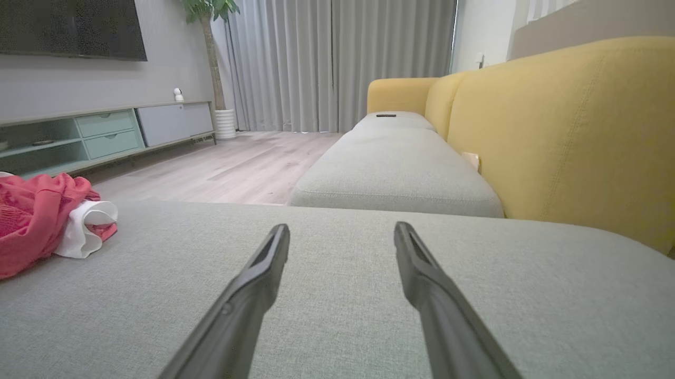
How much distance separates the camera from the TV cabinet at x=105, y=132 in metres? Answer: 1.85 metres
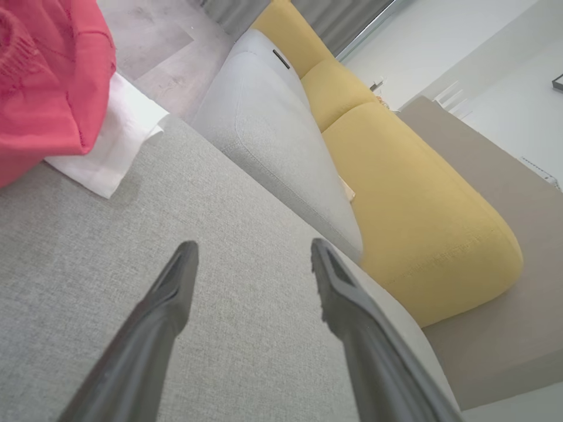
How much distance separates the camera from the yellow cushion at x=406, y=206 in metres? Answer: 0.96 metres
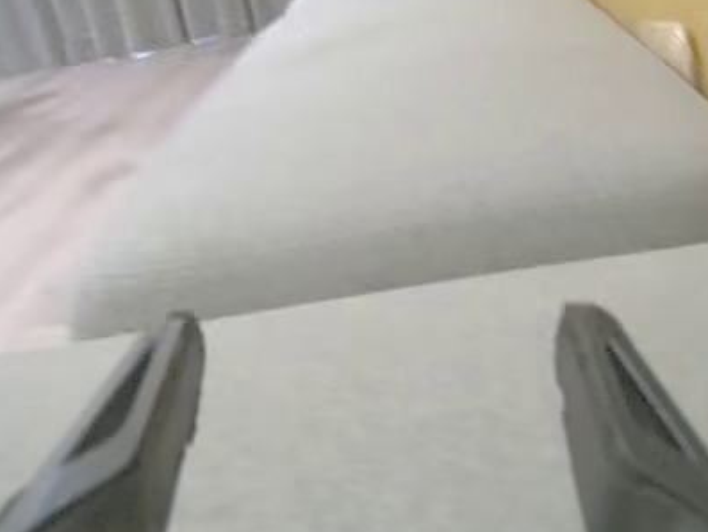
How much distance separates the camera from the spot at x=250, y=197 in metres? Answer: 0.70 metres
